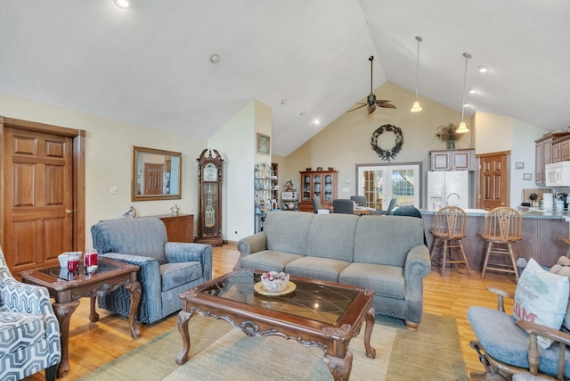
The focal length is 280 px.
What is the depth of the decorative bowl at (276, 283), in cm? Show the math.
Edges: (260, 282), (289, 282)
Physical span ≈ 20.4 cm
Apparent span = 289 − 260 = 29 px
Depth = focal length × physical span ÷ apparent span = 280 × 20.4 ÷ 29 = 197.0 cm
